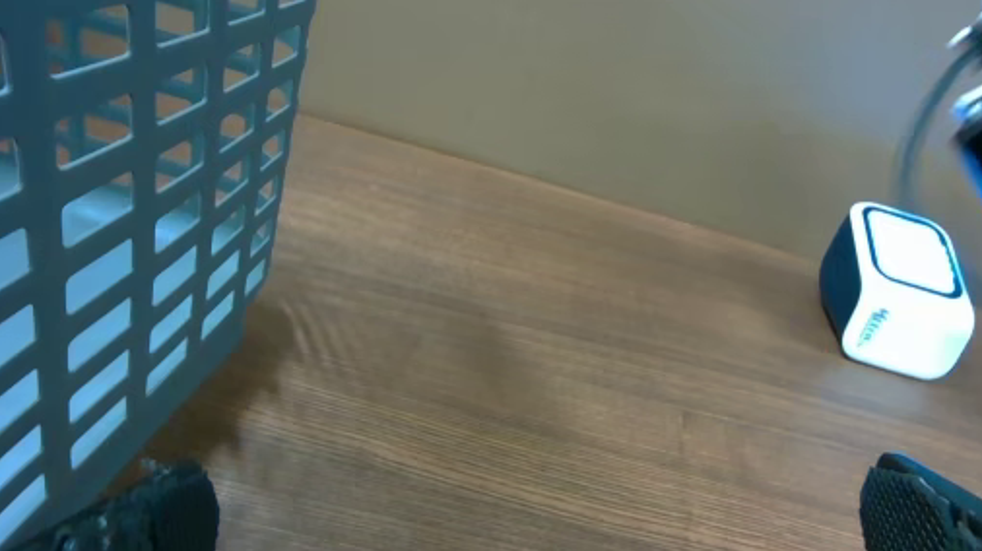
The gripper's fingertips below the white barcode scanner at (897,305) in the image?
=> yes
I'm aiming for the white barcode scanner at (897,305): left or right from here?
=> right
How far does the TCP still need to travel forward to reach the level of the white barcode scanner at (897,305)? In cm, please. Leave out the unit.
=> 32.7
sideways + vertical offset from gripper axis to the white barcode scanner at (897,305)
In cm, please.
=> right: 25.6; down: 15.2
